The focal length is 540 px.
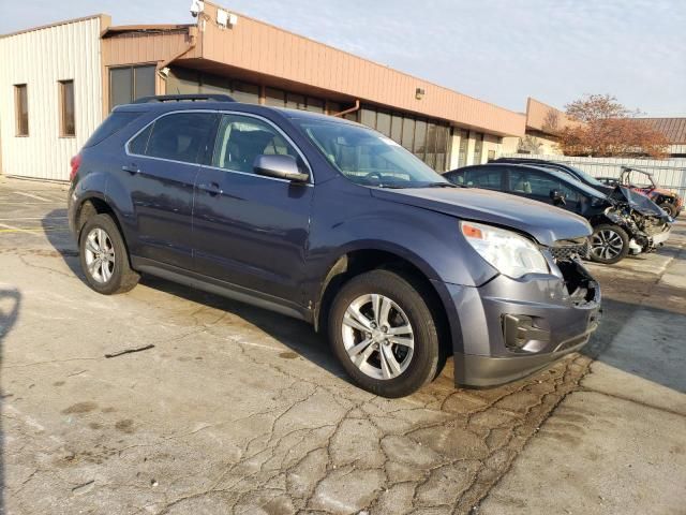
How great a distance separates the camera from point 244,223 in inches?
154

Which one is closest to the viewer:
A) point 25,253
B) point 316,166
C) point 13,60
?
point 316,166

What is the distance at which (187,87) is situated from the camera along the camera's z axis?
14.7 m

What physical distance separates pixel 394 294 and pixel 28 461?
6.73 ft

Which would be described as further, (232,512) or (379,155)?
(379,155)

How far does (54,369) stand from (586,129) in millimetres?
39456

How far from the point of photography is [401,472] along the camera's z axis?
8.65ft

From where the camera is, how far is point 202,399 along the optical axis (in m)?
3.26

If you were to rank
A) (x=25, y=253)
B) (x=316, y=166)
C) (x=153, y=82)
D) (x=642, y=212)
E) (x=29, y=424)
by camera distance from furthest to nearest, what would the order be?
(x=153, y=82)
(x=642, y=212)
(x=25, y=253)
(x=316, y=166)
(x=29, y=424)

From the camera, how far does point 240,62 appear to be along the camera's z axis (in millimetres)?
13945

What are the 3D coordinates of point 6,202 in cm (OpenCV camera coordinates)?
(-761, -125, 1227)

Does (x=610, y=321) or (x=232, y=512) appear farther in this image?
(x=610, y=321)

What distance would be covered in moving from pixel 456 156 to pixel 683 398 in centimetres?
2663

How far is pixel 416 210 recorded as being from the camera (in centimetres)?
329

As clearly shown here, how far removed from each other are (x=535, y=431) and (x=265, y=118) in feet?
9.28

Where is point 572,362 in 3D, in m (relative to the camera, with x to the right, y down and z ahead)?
(1.83, 0.83, 4.31)

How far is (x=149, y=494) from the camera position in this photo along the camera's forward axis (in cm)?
236

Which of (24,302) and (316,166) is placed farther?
(24,302)

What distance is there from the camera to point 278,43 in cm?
1486

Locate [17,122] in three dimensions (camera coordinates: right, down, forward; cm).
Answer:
(-1142, -472, 1900)

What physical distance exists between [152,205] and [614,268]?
24.6 feet

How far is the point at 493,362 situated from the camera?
9.98 ft

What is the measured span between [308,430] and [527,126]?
35.2 m
